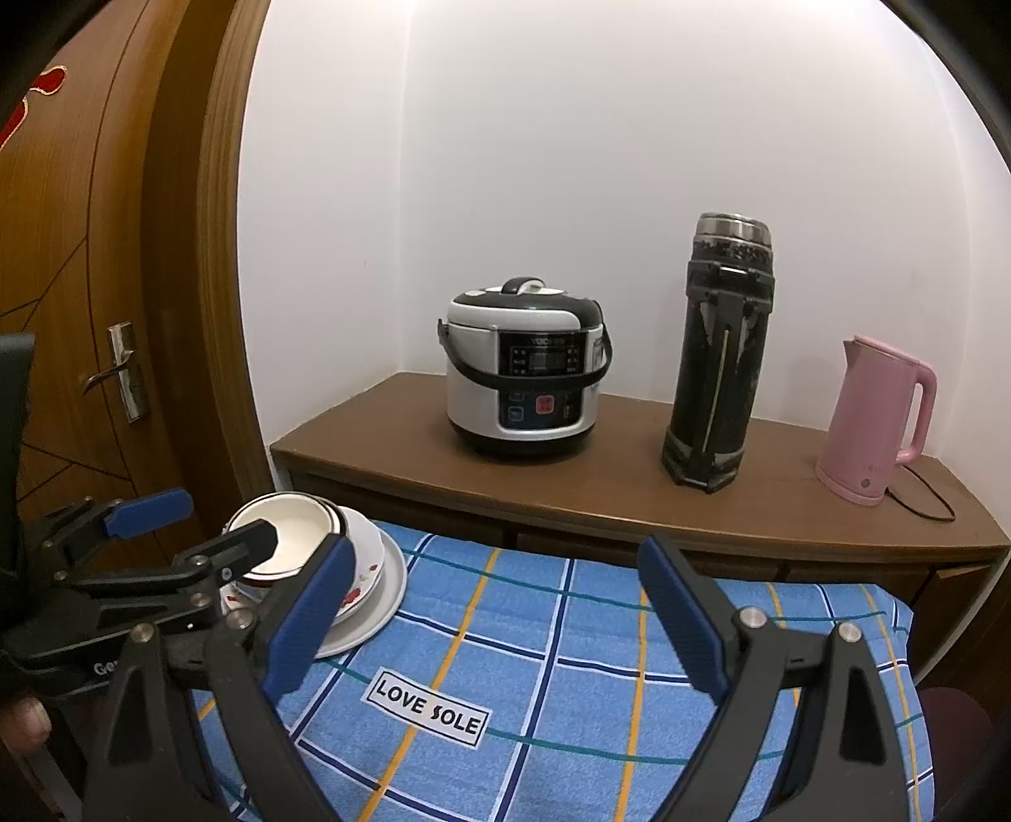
[request] How wide should I open the fingers to get around the rice cooker at (528, 349)?
[reply] Roughly 215 millimeters.
[request] Tell me which of the rice cooker at (528, 349) and the blue cloth at (567, 652) sits nearer to the lens.
[reply] The blue cloth.
